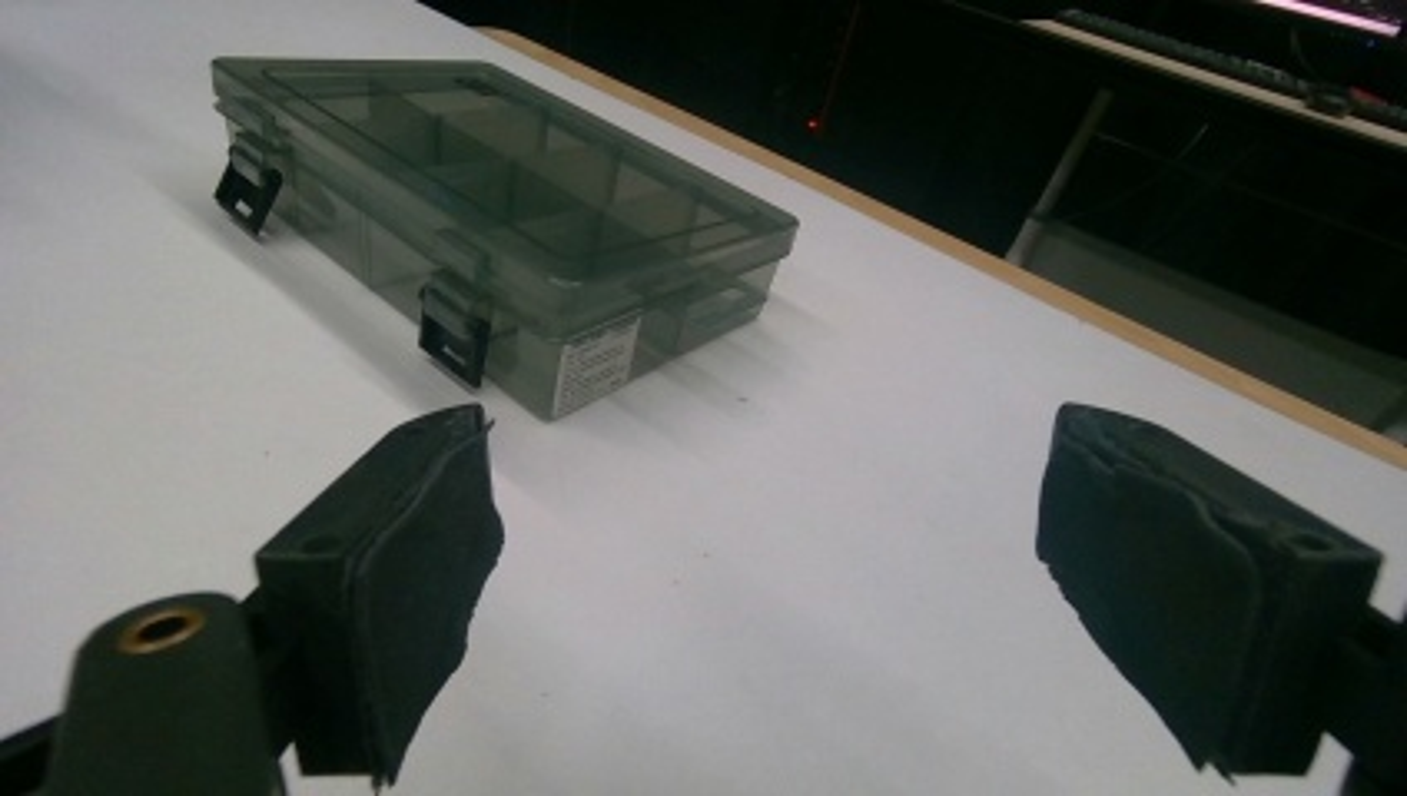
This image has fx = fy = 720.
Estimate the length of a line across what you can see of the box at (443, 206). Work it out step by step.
Real span ≈ 20.8 cm
Edges: (218, 93), (707, 338)
Span in pixels = √((707 − 218)² + (338 − 93)²) = 547 px
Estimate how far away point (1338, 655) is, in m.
0.062
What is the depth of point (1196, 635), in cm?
6.9
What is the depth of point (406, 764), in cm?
14.1
